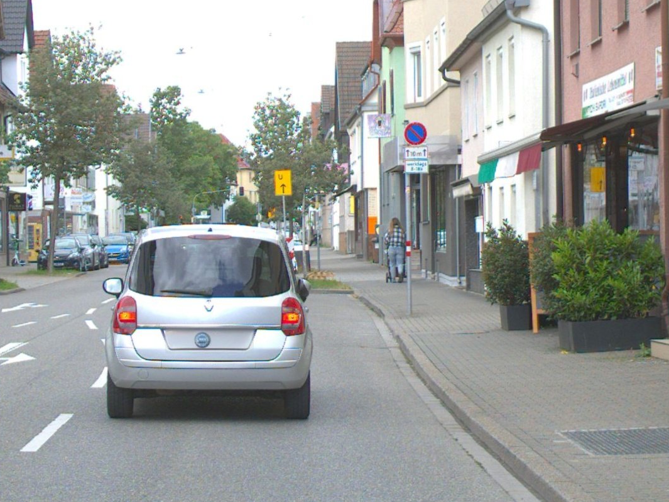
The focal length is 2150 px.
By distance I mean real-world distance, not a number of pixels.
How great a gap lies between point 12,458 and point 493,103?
32.8 m

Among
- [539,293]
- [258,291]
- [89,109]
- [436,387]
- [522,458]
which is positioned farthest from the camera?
[89,109]

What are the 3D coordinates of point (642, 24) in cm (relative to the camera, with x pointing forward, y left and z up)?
(2684, -382, 279)

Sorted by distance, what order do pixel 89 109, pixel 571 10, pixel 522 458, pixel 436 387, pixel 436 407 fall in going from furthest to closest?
pixel 89 109, pixel 571 10, pixel 436 387, pixel 436 407, pixel 522 458

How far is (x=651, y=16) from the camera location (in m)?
25.8

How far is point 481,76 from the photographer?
48.8 metres

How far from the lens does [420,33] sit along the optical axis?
73723 mm

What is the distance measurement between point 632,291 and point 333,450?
30.9 ft

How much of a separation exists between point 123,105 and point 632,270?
182ft

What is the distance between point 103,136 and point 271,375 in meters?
63.2

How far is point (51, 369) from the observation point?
23.5 metres

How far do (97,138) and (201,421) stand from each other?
201ft

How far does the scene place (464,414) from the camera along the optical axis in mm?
18424

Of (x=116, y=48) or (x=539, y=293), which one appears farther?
(x=116, y=48)

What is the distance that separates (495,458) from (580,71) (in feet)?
57.6

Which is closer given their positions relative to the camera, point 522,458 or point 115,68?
point 522,458

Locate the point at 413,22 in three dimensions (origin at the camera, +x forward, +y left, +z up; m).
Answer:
(73.92, -2.72, 7.80)

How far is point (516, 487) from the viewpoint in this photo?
43.1 ft

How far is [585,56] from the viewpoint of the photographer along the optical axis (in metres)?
31.5

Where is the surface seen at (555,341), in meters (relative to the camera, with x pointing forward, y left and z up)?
(27.35, -2.80, -1.14)

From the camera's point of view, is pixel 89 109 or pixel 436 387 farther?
pixel 89 109

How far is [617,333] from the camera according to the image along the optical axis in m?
23.9

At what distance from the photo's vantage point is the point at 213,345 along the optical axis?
653 inches
